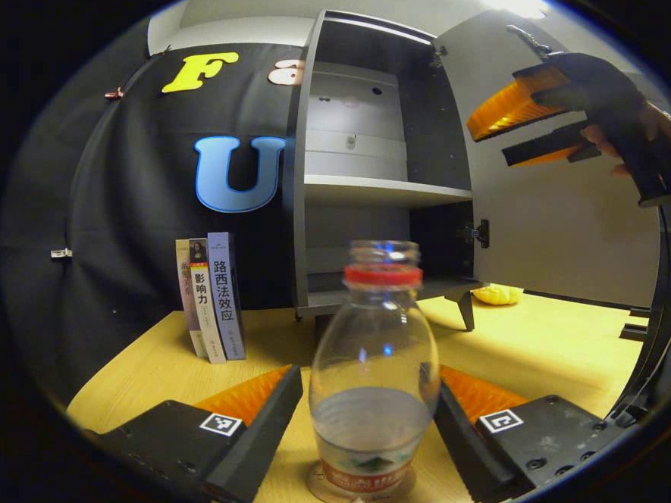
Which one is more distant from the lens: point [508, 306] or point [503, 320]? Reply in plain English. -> The more distant is point [508, 306].
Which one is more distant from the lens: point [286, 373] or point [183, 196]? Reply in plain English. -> The more distant is point [183, 196].
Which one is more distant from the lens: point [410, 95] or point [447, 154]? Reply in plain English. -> The more distant is point [410, 95].
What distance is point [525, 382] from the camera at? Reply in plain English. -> 24.0 centimetres or so.
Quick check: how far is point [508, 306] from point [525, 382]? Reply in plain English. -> Looks like 45.2 centimetres.
